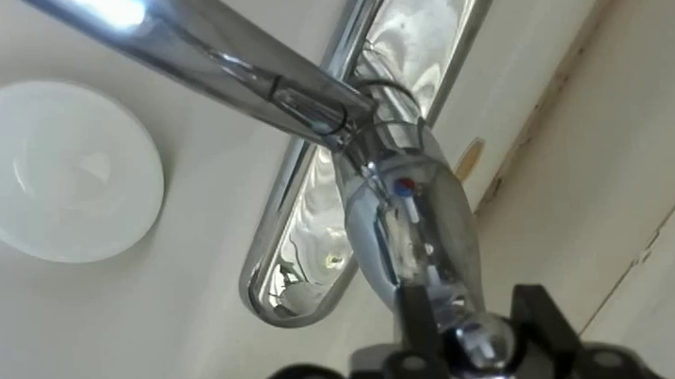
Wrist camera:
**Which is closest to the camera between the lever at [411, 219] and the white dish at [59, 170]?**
the lever

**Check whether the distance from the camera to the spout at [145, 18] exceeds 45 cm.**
no

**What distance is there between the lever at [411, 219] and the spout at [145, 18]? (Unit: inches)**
4.1 in

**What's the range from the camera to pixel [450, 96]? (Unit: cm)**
32.9 cm

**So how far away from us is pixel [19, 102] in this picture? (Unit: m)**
0.467 m

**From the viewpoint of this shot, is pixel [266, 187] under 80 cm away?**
yes

